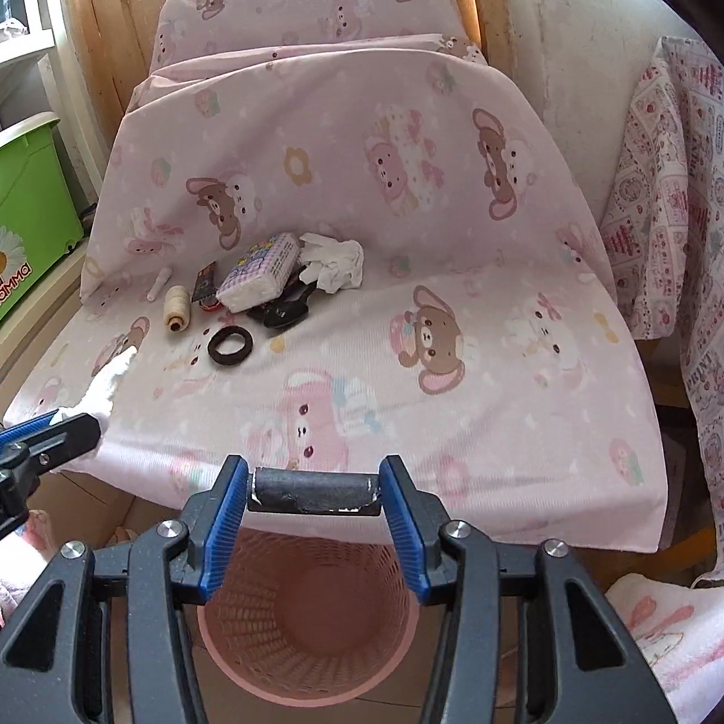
The true width of the white tissue at (334, 262) is 5.2 cm.
Between the pink basket and the white tissue at (334, 262), the one that lies farther from the camera is the pink basket.
